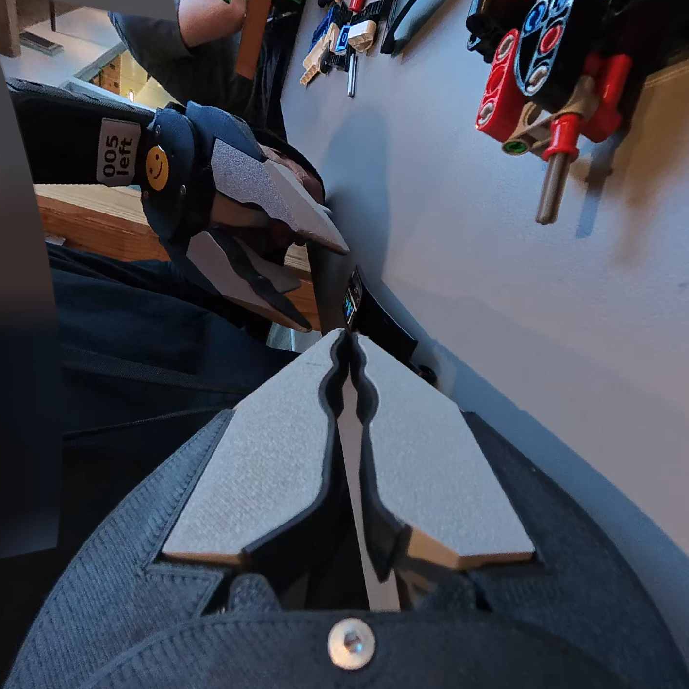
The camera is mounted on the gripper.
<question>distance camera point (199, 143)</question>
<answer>Its depth is about 23.8 cm.</answer>
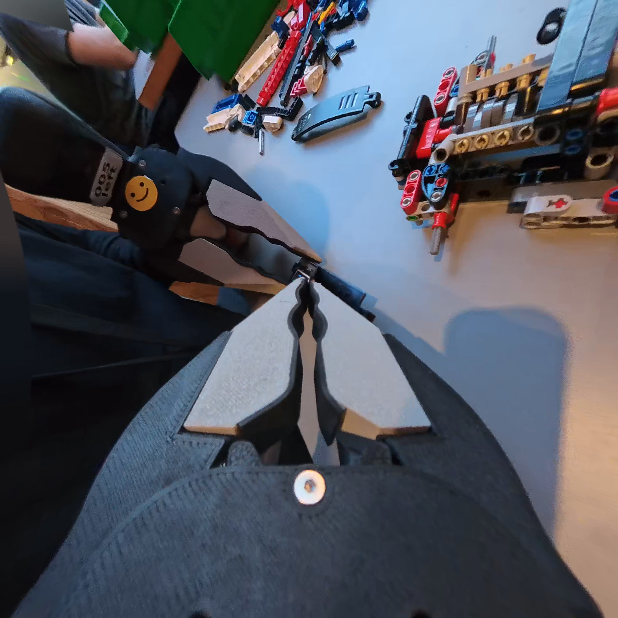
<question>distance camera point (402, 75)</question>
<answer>Its depth is about 20.9 cm.</answer>
